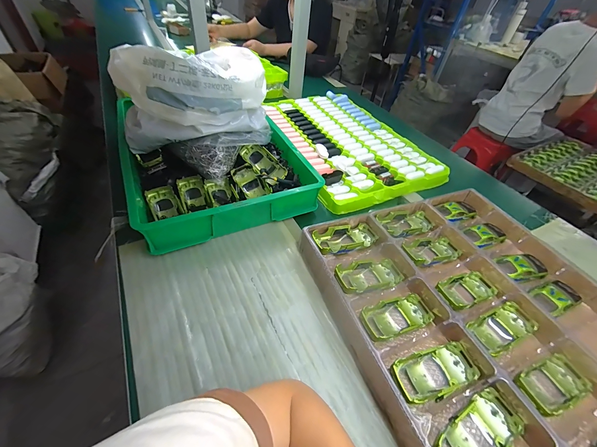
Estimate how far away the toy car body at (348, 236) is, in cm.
51.3
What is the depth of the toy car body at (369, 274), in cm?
46.3
